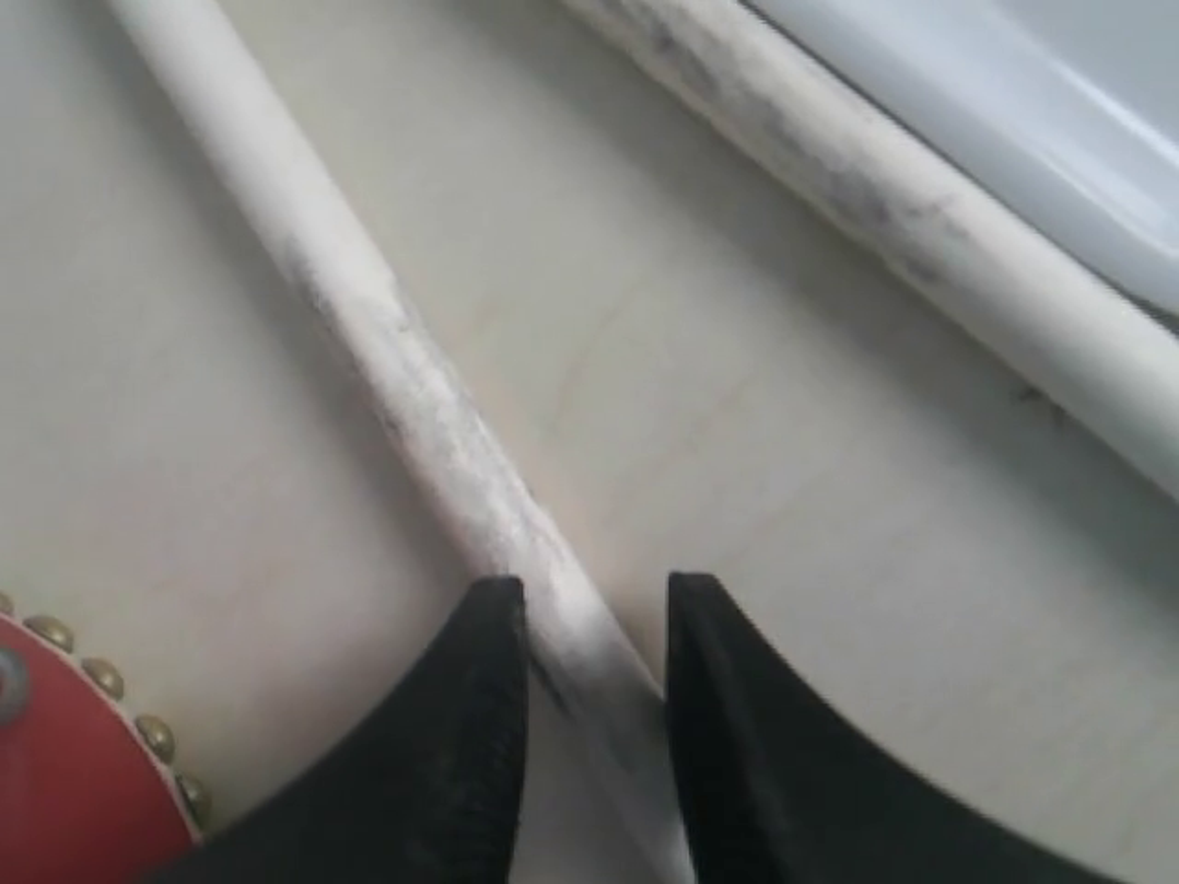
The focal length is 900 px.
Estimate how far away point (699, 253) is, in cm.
12.4
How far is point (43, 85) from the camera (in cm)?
14.5
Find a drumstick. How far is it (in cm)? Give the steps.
Location: (595, 676)
Edge pixels: (394, 445), (468, 398)
Apparent size = √((468 - 394)² + (445 - 398)²) = 88 px
Actual size ≈ 1.2 cm
Depth = focal length · actual size / apparent size = 900 · 1.2 / 88 = 12.3 cm
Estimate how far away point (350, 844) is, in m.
0.06
